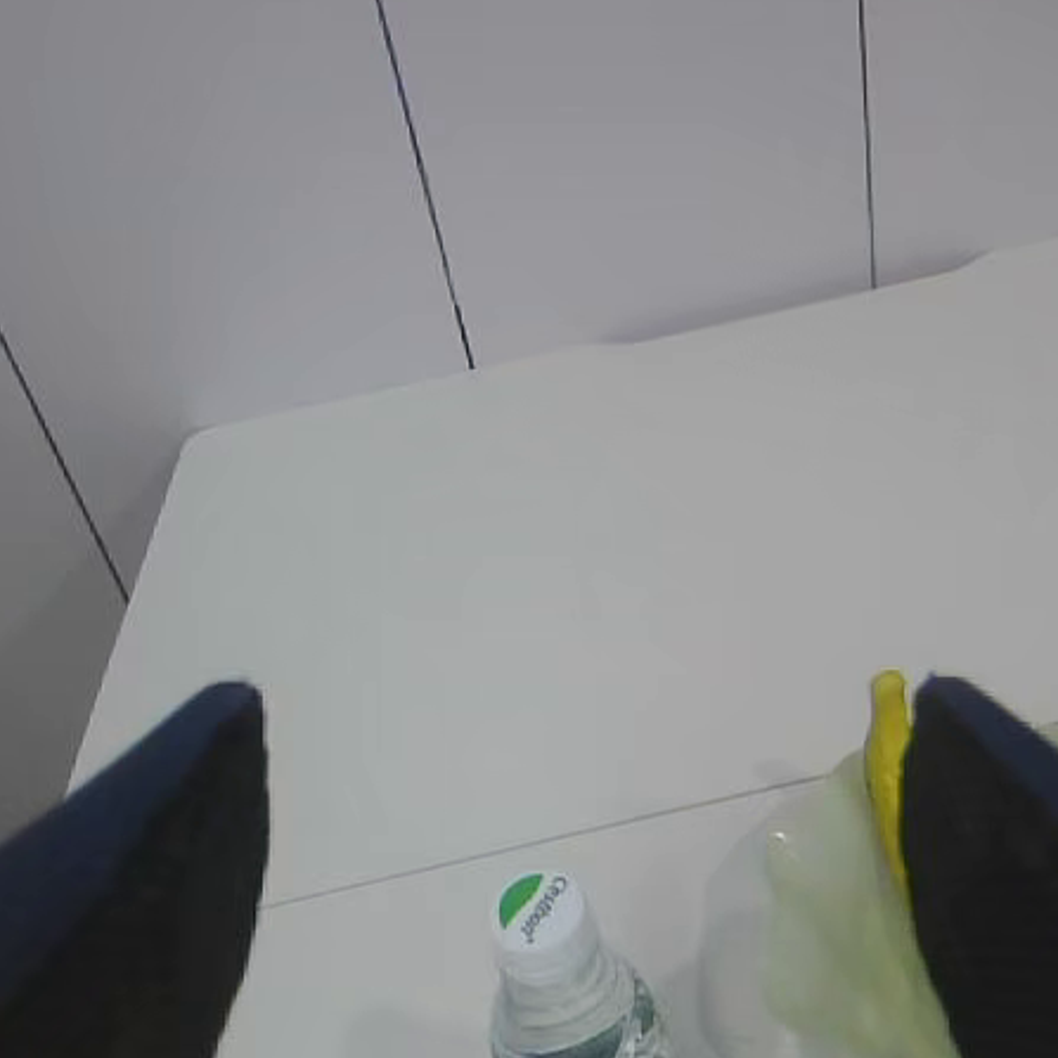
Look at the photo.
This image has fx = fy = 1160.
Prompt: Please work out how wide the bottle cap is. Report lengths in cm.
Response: 3.1 cm.

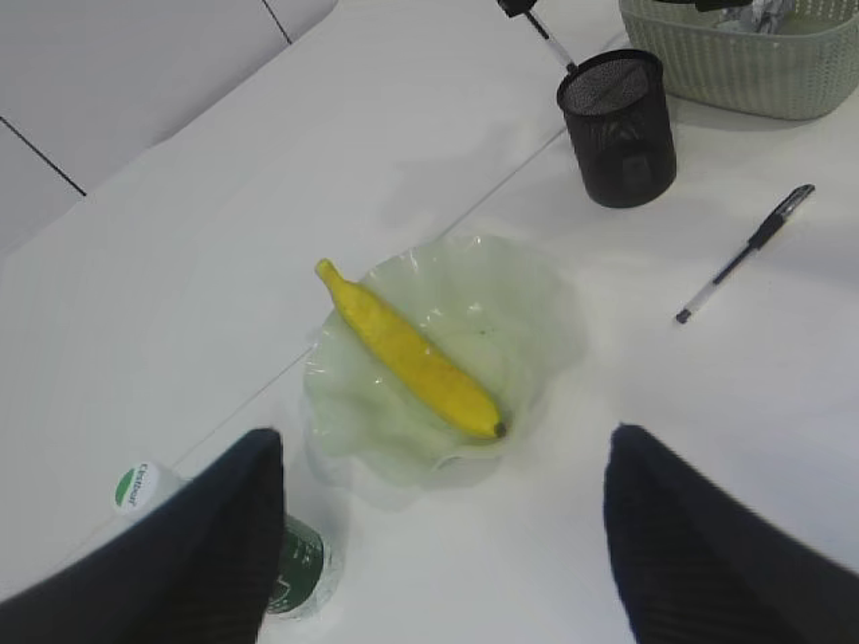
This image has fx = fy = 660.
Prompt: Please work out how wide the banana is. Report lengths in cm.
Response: 3.6 cm.

